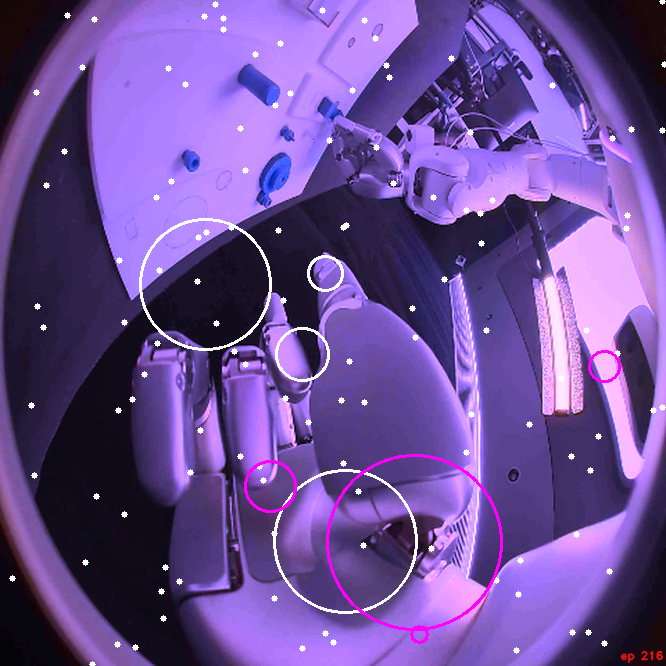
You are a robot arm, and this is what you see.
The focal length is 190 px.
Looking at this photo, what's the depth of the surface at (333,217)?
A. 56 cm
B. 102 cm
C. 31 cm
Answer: B. 102 cm
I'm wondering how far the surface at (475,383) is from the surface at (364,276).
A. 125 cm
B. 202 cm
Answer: A. 125 cm
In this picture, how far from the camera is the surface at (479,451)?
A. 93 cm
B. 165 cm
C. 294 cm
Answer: A. 93 cm
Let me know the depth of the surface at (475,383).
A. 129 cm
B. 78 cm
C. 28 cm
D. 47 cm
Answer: A. 129 cm
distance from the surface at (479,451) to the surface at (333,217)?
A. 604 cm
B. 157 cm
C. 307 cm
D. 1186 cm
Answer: B. 157 cm
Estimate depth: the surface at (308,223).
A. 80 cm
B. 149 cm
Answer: A. 80 cm
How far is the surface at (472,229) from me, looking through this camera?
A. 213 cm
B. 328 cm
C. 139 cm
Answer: A. 213 cm
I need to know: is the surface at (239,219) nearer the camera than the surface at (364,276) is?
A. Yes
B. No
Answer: A. Yes
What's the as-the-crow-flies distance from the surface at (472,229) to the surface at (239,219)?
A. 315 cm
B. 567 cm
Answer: A. 315 cm
